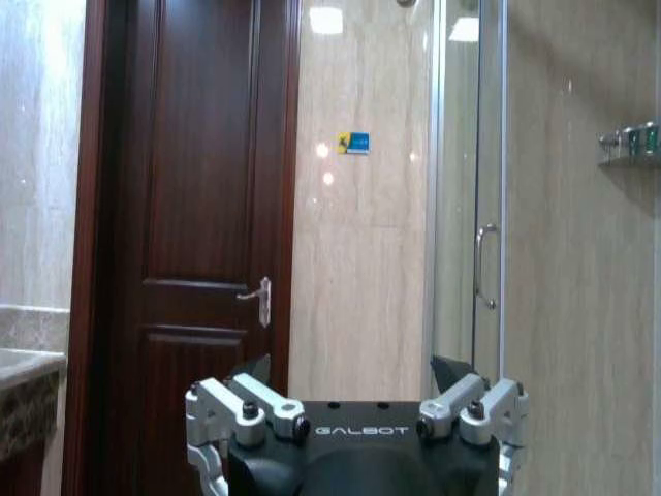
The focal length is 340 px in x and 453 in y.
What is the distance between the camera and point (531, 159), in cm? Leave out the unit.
128.0
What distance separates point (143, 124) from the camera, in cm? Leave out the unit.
137.1
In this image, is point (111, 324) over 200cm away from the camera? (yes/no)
no
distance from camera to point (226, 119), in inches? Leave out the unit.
54.3
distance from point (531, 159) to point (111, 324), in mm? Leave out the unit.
1710
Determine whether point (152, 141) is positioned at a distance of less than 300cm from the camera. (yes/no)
yes
